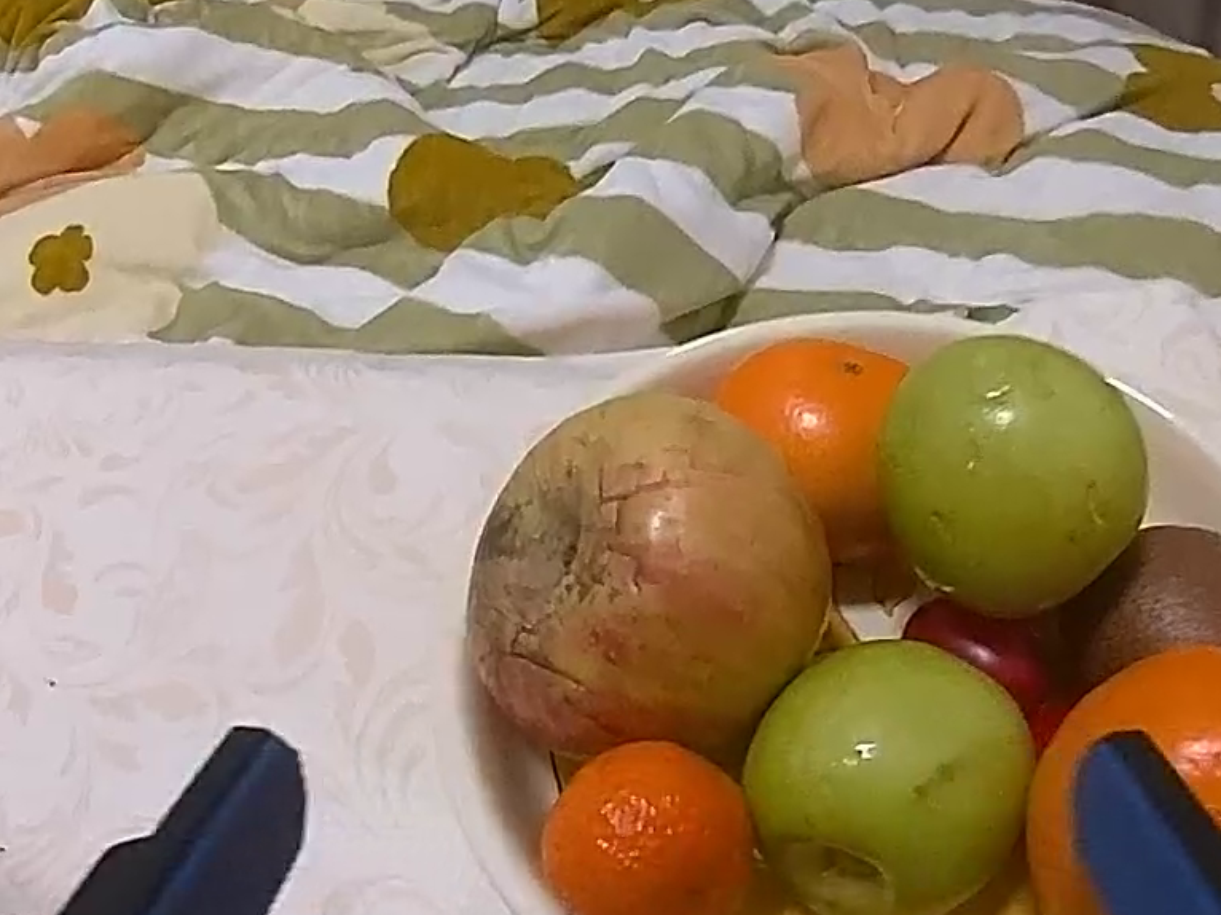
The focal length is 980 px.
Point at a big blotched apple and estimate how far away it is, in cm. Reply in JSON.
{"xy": [649, 604], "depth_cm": 16.0}
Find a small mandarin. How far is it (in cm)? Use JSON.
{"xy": [649, 844], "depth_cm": 14.8}
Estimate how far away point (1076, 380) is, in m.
0.178
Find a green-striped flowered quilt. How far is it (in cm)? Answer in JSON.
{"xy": [522, 182], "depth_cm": 68.7}
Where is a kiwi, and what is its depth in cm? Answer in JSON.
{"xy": [1207, 604], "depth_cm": 17.5}
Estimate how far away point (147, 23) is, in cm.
83.8
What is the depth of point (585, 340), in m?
0.557
